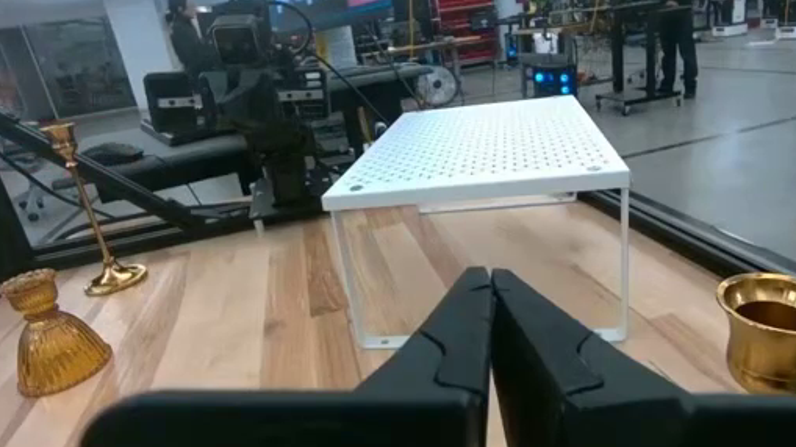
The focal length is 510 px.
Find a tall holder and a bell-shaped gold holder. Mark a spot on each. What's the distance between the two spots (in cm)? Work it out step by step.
Tall holder: at (119, 277), depth ≈ 60.1 cm
Bell-shaped gold holder: at (63, 354), depth ≈ 42.3 cm
Gap across the image ≈ 7.6 cm
Depth gap = 60.1 - 42.3 = 17.8 cm
Total distance = sqrt(gap across the image^2 + depth gap^2) = sqrt(7.6^2 + 17.8^2) = 19.4 cm
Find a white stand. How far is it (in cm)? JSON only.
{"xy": [523, 147], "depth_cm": 43.0}
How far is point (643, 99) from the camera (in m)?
5.018
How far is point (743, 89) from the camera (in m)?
5.072
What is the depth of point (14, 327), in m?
0.528
